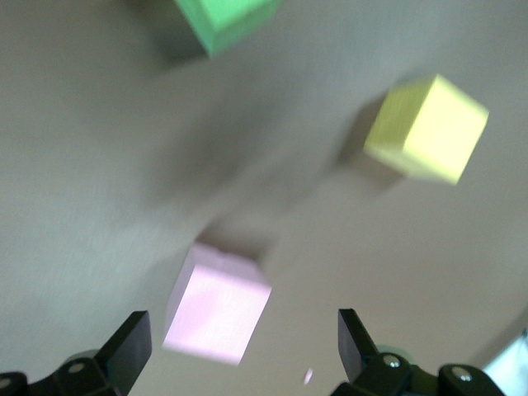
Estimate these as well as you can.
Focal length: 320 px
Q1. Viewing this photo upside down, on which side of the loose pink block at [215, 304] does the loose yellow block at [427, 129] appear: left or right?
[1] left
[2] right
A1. 1

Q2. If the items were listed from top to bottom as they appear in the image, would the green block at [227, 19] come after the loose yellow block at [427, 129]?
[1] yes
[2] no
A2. 2

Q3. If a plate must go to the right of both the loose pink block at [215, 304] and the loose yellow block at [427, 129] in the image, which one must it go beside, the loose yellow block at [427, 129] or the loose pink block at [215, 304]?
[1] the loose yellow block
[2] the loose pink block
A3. 1

